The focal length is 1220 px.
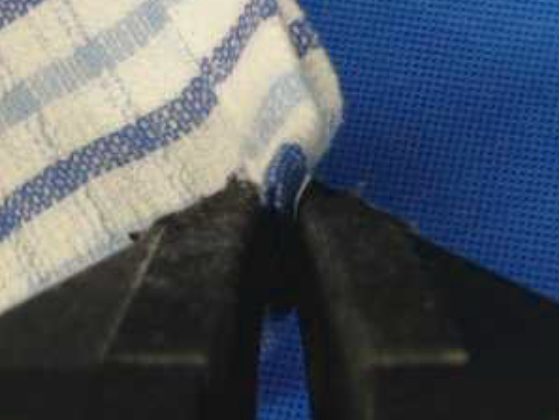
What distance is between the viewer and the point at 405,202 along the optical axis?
0.657 ft

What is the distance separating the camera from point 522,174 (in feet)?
0.658

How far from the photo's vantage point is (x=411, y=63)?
204 mm

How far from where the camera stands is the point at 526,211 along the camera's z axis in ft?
0.654

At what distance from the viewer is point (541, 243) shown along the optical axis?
0.199m

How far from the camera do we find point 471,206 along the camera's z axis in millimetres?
200

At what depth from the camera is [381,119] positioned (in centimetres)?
20.3

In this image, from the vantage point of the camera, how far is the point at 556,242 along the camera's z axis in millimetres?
198

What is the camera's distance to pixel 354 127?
0.665 ft
